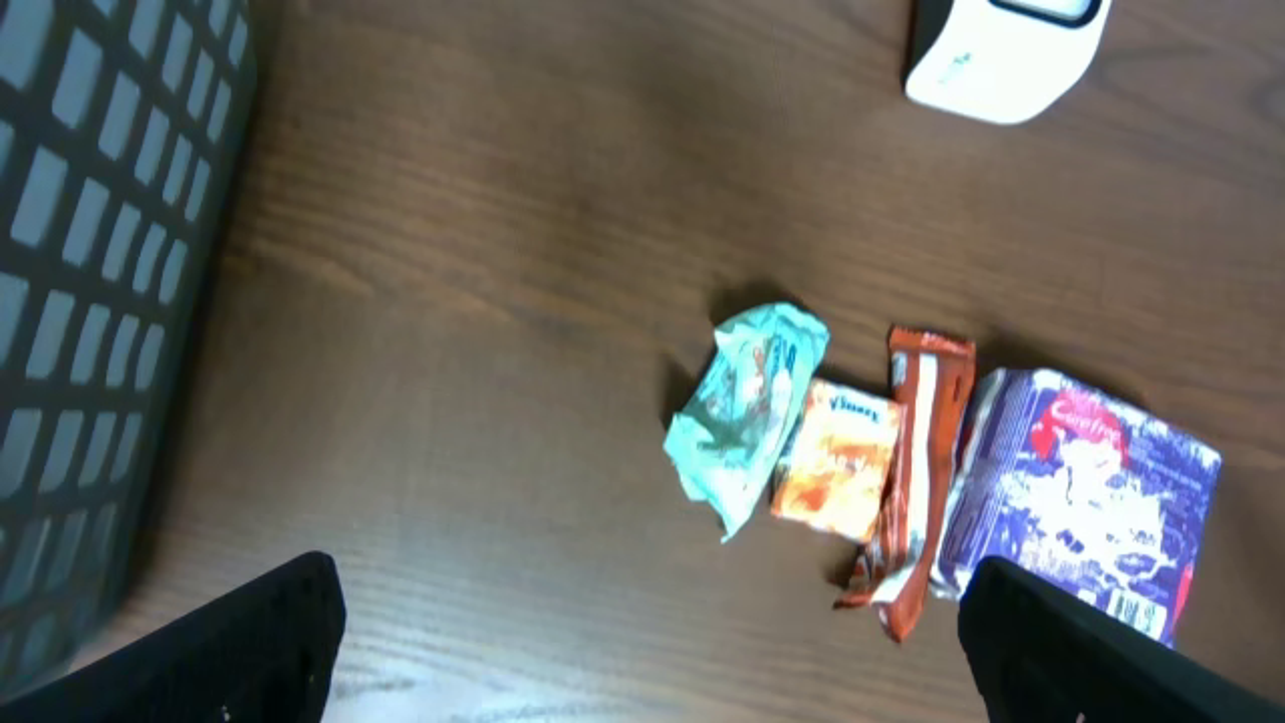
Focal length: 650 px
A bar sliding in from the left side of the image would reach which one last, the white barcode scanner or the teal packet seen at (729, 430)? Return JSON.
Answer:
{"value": "the white barcode scanner"}
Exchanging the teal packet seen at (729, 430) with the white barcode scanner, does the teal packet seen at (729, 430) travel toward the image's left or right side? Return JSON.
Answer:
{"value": "right"}
